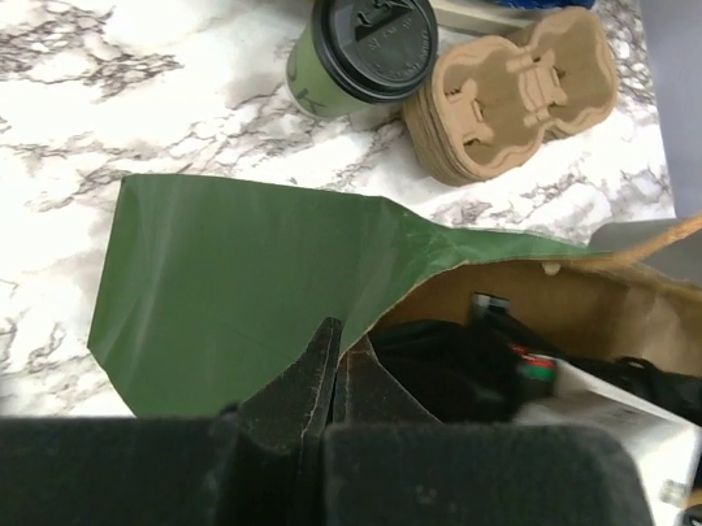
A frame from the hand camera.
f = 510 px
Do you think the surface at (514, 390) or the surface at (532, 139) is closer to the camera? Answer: The surface at (514, 390).
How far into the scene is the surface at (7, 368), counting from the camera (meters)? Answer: 0.336 meters.
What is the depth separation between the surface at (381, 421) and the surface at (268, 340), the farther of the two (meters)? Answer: 0.095 meters.
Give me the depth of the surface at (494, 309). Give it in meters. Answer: 0.216 meters.
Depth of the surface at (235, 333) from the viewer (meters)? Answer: 0.188 meters.
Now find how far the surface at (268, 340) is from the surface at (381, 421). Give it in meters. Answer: 0.100 meters.
